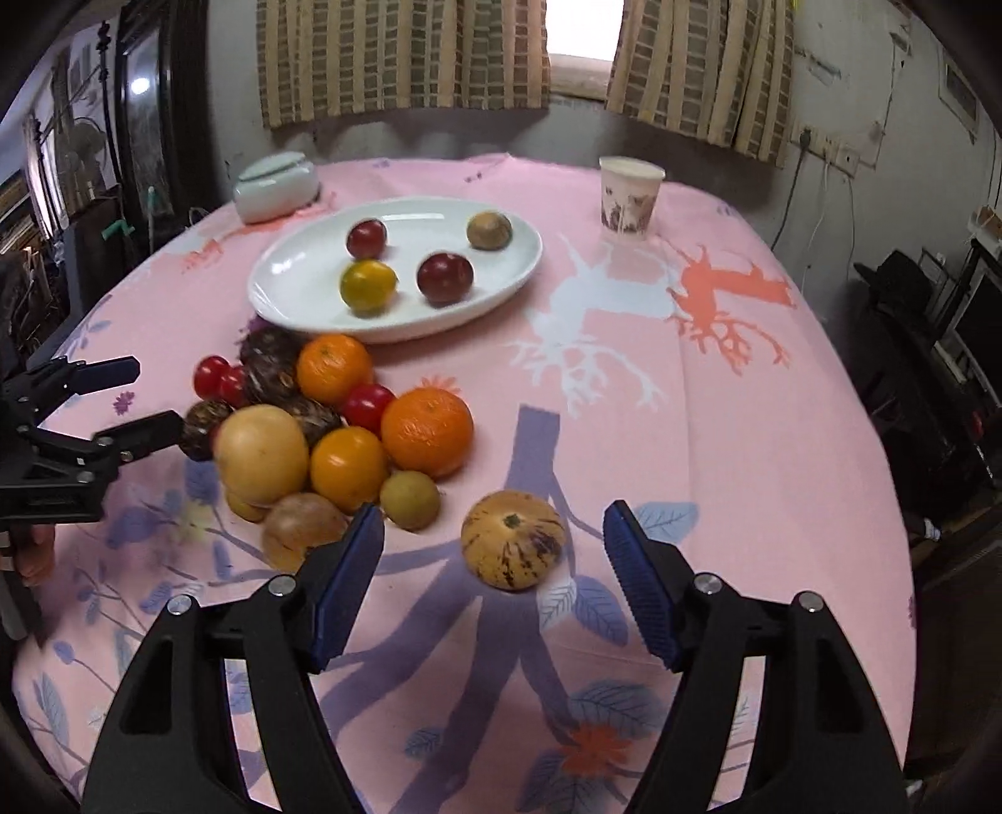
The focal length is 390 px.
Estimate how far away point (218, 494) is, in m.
0.176
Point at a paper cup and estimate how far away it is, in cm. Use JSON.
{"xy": [631, 182], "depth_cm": 32.3}
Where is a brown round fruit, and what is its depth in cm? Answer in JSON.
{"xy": [443, 275], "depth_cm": 25.5}
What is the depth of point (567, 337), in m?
0.263
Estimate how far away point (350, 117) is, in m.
0.885
